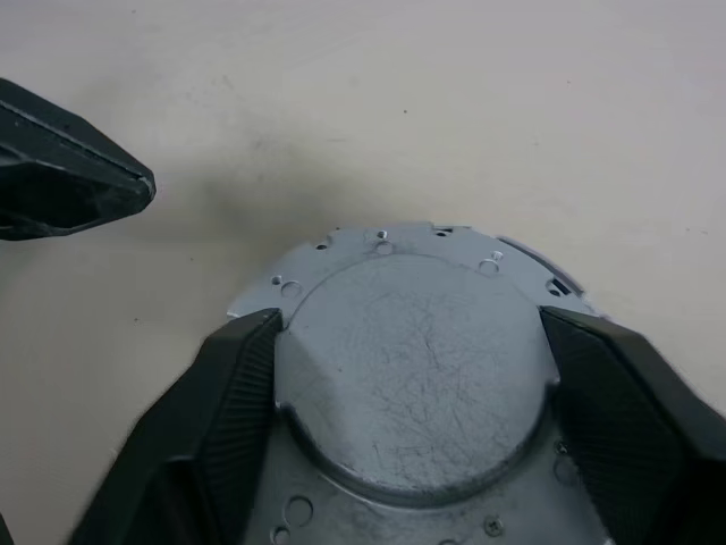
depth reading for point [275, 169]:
0.191 meters
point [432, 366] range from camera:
0.089 meters
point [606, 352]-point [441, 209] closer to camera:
Point [606, 352]
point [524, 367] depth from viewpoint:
0.089 meters
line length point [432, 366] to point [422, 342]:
0.006 meters
